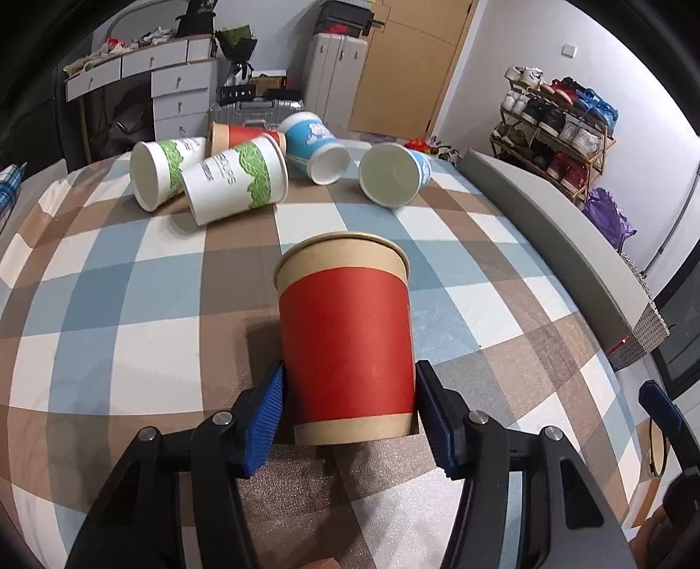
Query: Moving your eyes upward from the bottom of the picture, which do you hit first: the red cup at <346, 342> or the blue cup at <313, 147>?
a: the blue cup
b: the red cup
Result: b
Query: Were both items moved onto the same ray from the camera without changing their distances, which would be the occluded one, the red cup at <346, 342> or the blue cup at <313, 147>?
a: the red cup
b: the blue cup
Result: b
